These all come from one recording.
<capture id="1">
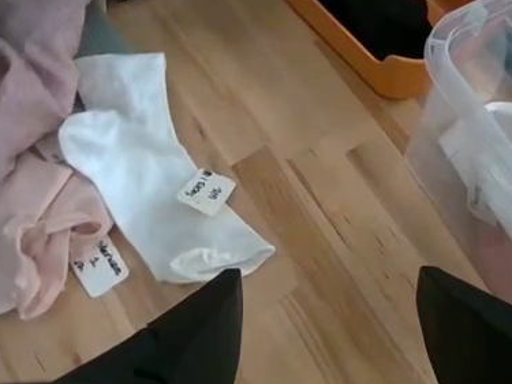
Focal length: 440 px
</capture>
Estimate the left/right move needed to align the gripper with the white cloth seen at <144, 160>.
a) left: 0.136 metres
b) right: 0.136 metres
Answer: a)
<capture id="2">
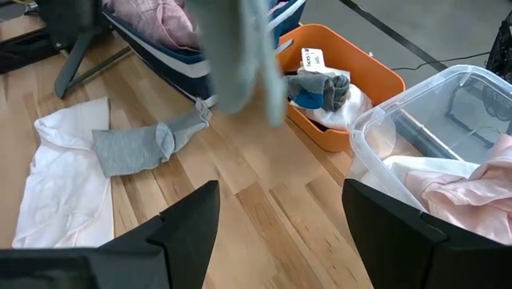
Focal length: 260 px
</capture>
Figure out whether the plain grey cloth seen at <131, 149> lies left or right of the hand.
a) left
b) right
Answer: a)
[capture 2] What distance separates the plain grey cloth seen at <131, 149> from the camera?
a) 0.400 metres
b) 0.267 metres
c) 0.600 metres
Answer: a)
